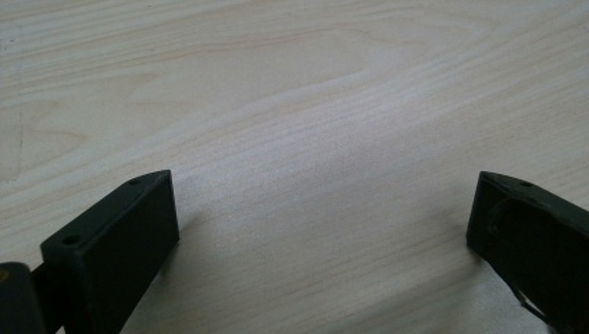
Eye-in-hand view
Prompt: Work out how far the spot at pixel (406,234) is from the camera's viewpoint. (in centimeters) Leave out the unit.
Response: 10.5

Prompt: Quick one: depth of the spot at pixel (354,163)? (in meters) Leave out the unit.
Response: 0.115

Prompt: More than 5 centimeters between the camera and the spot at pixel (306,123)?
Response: Yes.

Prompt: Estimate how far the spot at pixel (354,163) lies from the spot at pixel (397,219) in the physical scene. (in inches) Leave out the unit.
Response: 1.0

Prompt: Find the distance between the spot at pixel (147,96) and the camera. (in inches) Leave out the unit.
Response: 5.0

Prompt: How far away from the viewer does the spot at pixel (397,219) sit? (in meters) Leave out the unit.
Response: 0.107

